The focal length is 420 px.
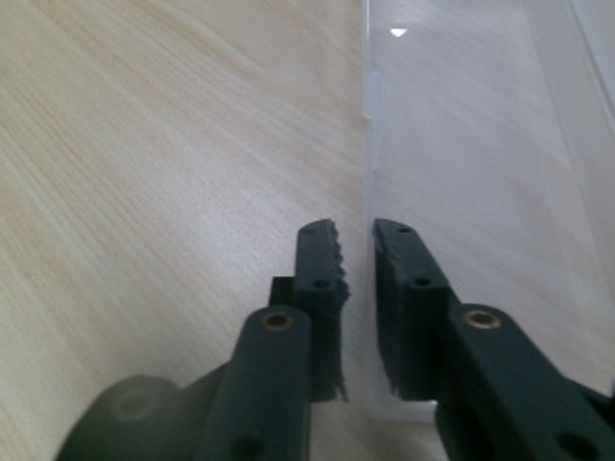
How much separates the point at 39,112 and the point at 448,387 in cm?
15.9

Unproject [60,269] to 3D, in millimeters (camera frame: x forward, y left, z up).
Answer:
(120, 70, -11)

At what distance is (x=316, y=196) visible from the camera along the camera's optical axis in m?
0.130

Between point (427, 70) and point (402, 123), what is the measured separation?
0.029m

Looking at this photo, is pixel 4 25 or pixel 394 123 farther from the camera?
pixel 4 25

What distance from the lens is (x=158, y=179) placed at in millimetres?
135

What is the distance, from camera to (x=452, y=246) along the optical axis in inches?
4.76

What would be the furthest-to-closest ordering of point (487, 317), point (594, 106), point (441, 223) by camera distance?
1. point (594, 106)
2. point (441, 223)
3. point (487, 317)

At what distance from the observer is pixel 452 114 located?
145mm

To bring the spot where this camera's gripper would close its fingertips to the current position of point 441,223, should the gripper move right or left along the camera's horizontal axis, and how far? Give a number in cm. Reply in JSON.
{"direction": "right", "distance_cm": 2.9}

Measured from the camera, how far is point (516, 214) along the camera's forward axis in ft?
0.412

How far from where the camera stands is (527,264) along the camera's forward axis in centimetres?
11.8

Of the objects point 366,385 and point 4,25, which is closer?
point 366,385

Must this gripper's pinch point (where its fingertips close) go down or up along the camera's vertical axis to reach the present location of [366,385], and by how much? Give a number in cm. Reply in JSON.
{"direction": "down", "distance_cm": 2.6}

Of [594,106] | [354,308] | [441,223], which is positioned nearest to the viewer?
[354,308]

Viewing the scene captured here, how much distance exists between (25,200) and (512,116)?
16.3 cm

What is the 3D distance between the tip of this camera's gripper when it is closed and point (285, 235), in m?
0.022

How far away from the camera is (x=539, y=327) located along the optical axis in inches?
4.30

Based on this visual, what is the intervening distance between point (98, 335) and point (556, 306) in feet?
0.404

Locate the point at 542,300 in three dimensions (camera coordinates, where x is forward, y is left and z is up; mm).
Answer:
(113, -65, -19)

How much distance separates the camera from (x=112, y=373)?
10.6cm

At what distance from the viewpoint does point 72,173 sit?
0.447ft

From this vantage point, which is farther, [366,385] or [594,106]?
[594,106]

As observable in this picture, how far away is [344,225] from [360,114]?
0.148 feet

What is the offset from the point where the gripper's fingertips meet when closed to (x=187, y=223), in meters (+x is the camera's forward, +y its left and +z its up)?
(0.014, 0.047, 0.008)

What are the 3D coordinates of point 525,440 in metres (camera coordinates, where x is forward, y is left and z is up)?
(0.046, -0.024, -0.023)

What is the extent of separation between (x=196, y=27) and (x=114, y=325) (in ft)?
0.404
